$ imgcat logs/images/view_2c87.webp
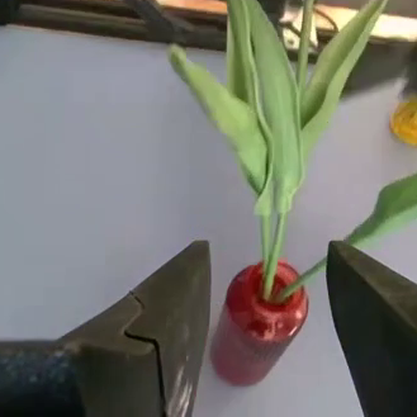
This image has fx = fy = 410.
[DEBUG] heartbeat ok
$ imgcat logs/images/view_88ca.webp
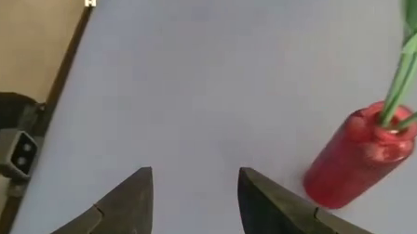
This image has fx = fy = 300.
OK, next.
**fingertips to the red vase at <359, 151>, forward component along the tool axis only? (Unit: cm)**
11.3 cm

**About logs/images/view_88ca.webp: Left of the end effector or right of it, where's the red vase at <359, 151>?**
Right

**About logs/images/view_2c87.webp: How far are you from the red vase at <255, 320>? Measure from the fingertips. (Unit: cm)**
13.4 cm

